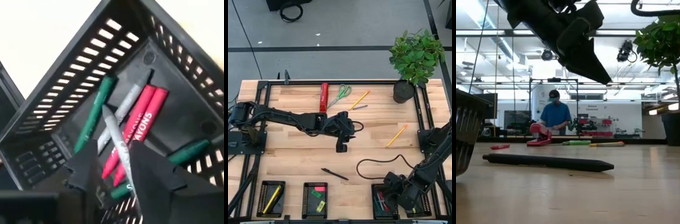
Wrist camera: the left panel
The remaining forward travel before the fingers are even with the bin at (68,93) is 5.2 centimetres.
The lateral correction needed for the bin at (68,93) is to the left.
